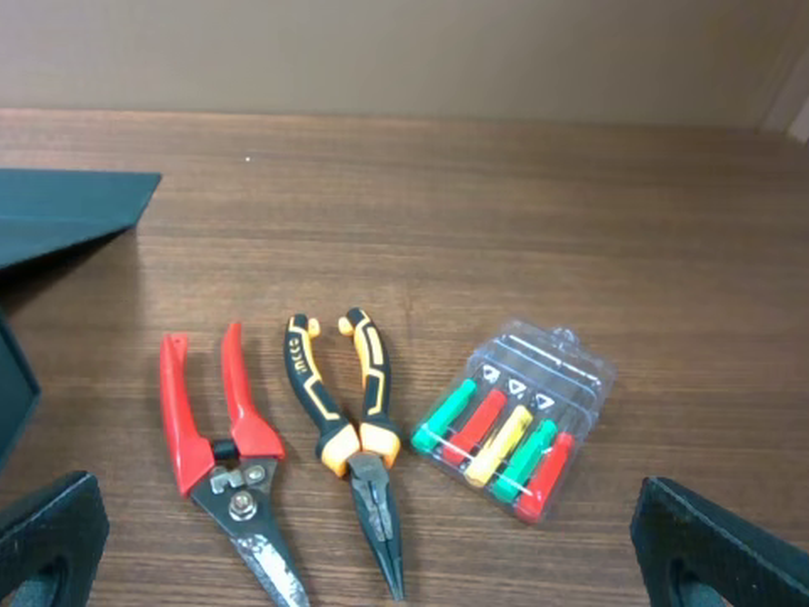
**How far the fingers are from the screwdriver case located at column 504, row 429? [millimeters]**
Approximately 198 mm

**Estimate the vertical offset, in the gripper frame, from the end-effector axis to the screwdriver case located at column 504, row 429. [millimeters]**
Down by 103 mm

